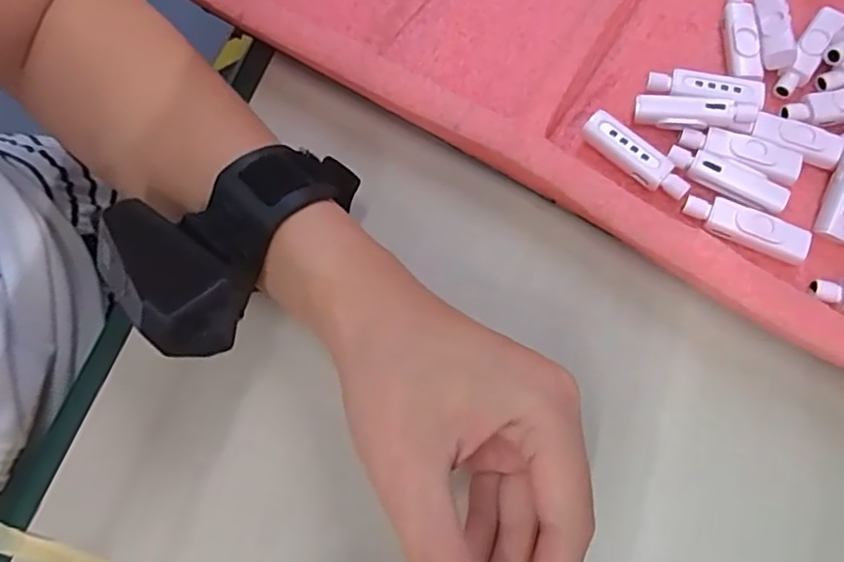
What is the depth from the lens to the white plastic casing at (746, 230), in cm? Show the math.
Opposite edges: (684, 203), (809, 251)
Physical size parallel to the image plane ≈ 6.1 cm
Size in pixels = √((809 − 684)² + (251 − 203)²) = 134 px
Focal length ≈ 620 px
Distance from the camera = focal length × physical size / size in pixels = 620 × 6.1 / 134 = 28.2 cm
